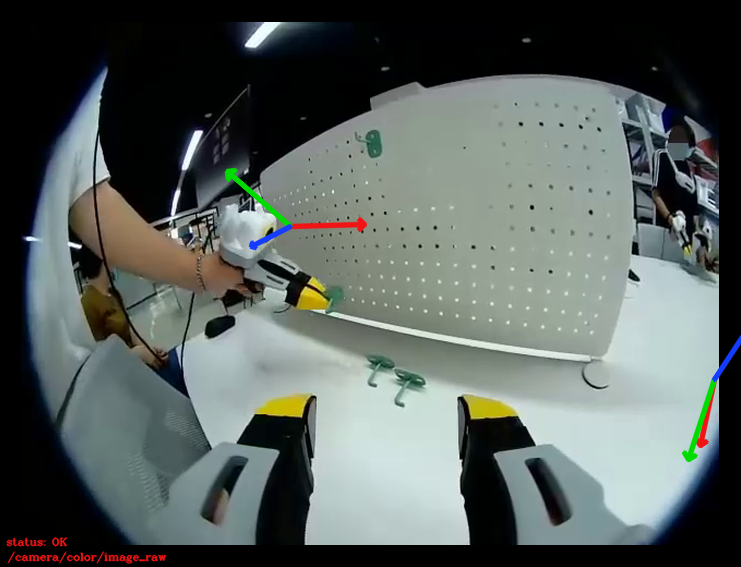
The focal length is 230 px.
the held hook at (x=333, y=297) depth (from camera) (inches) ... 12.8
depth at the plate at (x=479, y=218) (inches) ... 10.2
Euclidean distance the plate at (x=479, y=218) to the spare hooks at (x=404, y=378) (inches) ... 8.8
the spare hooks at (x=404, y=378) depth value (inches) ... 11.1
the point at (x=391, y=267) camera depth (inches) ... 14.4
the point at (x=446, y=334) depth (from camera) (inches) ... 13.8
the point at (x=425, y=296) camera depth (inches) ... 13.8
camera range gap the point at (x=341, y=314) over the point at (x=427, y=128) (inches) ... 9.7
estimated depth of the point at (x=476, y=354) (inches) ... 12.2
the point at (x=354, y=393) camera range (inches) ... 10.9
